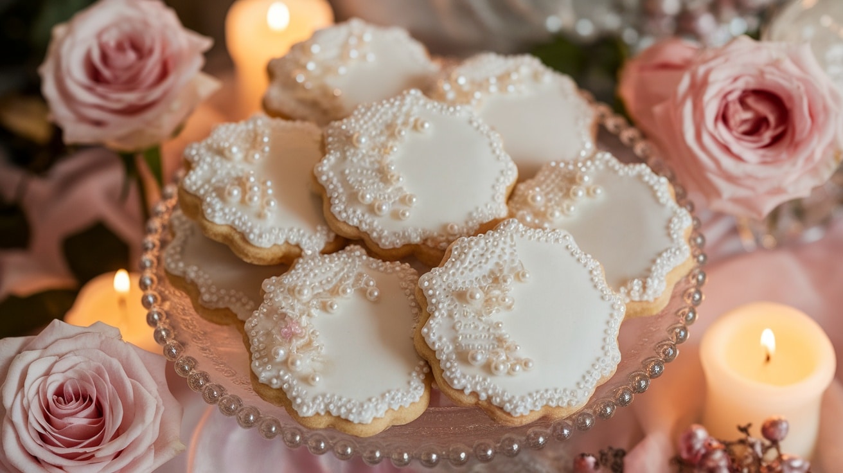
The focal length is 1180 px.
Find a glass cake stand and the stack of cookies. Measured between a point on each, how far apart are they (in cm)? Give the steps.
Glass cake stand: pixel (440, 420), depth ≈ 43.8 cm
Stack of cookies: pixel (421, 234), depth ≈ 45.4 cm
Difference in the image plane ≈ 6.9 cm
Depth difference = 45.4 - 43.8 = 1.6 cm
Distance = sqrt(difference in the image plane^2 + depth difference^2) = sqrt(6.9^2 + 1.6^2) = 7.1 cm
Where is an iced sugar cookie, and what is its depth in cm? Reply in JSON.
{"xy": [519, 324], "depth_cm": 42.9}
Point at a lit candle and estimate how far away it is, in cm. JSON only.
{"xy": [765, 373], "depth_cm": 48.8}
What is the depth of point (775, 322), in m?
0.497
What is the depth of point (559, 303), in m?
0.434
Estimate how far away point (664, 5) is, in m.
0.622
